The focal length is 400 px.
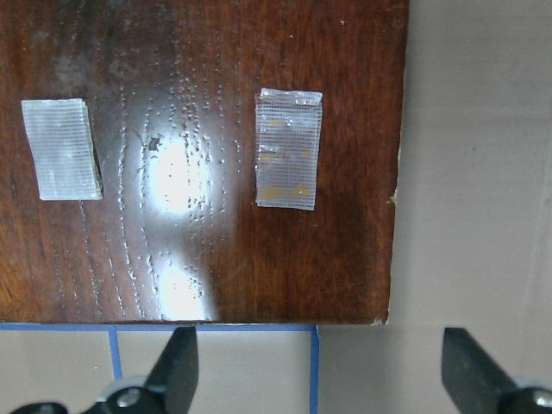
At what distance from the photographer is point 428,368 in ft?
1.536

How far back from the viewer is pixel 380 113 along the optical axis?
20.3 cm

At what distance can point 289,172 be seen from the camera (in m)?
0.210

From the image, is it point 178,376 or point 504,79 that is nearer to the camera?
point 178,376

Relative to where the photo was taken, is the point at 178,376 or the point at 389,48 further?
the point at 389,48

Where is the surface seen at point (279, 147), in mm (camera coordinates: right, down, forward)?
(1, -31, 207)

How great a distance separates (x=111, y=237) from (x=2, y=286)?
73 millimetres

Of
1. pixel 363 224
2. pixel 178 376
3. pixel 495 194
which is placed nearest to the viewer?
pixel 178 376

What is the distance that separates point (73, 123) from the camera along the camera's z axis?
205 mm

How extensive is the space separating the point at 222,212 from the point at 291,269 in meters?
0.050

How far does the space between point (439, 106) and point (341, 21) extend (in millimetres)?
240

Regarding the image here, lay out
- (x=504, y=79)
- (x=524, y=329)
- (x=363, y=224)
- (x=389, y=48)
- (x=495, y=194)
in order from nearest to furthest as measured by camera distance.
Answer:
1. (x=389, y=48)
2. (x=363, y=224)
3. (x=504, y=79)
4. (x=495, y=194)
5. (x=524, y=329)

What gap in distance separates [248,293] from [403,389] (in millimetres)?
341

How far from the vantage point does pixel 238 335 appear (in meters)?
0.459

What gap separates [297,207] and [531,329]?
394 mm

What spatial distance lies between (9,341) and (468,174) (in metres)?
0.549

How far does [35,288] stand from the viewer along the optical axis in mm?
229

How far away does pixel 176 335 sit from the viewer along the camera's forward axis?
0.140m

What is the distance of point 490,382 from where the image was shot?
0.363ft

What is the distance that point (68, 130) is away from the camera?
20.5 centimetres

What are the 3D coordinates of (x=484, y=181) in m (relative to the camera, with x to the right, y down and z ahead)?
(0.212, -0.028, 0.412)

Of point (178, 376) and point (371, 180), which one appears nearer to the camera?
point (178, 376)

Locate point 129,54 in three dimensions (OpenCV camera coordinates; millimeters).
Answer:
(-74, -76, 198)
